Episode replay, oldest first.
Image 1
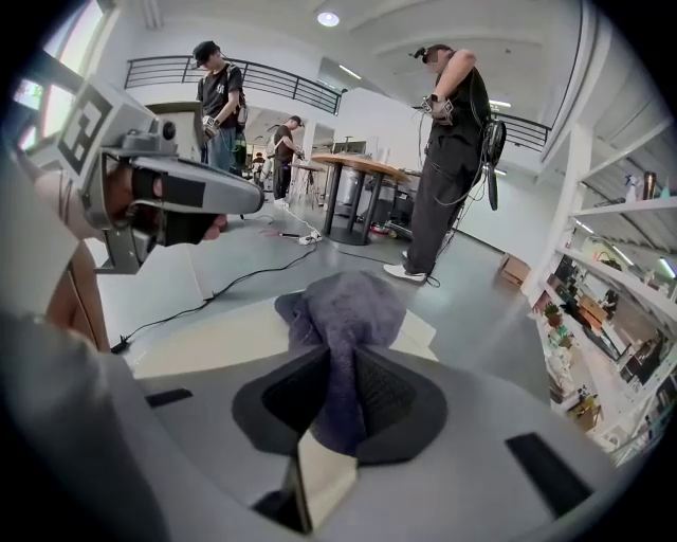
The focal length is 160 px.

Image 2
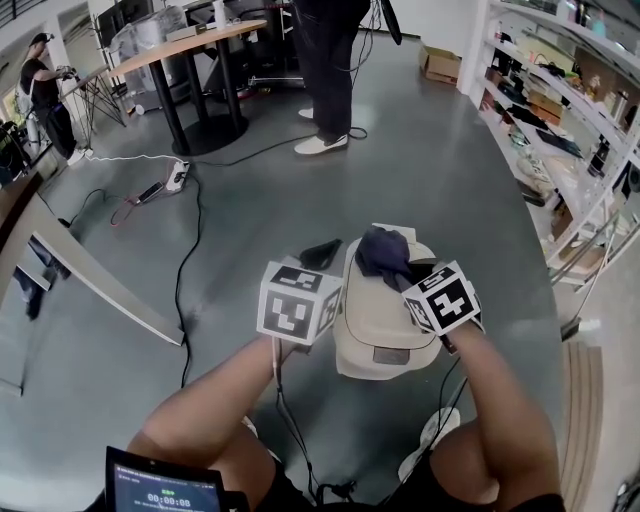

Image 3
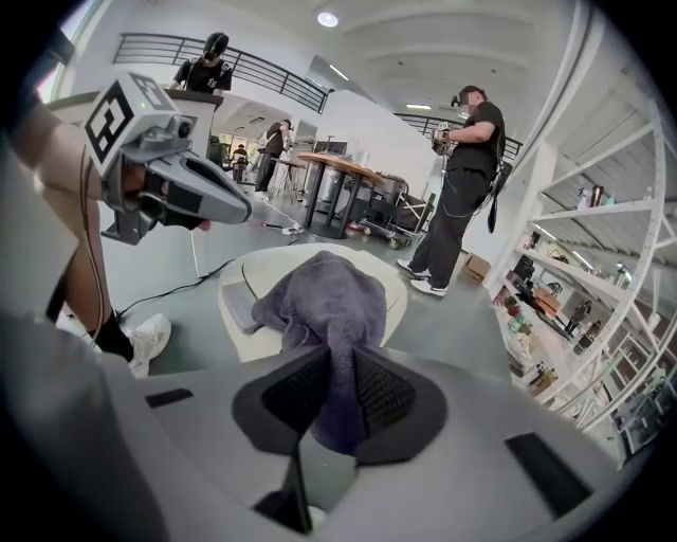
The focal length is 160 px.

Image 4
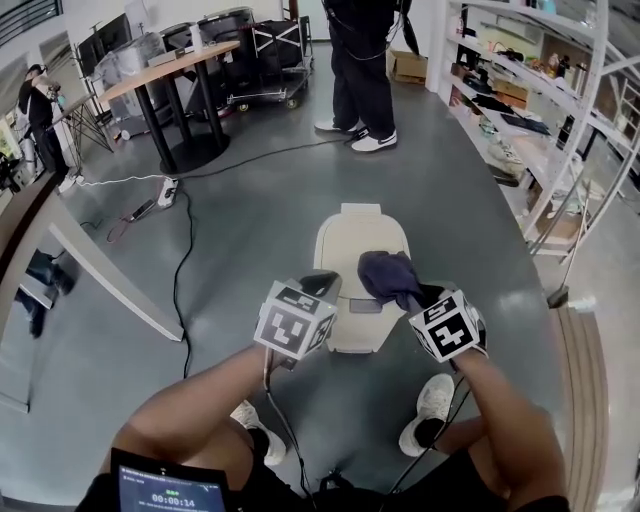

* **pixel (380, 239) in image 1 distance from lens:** 1.88 meters.
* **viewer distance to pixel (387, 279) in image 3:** 0.28 meters.
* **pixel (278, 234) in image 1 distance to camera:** 1.44 meters.
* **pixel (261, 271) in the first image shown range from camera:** 0.88 meters.
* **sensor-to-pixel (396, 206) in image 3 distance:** 1.89 meters.
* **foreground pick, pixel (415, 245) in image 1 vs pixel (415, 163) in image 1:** Pixel (415, 245) in image 1.
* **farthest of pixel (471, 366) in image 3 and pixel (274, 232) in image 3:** Pixel (274, 232) in image 3.
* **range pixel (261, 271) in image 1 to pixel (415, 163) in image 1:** 3.55 meters.
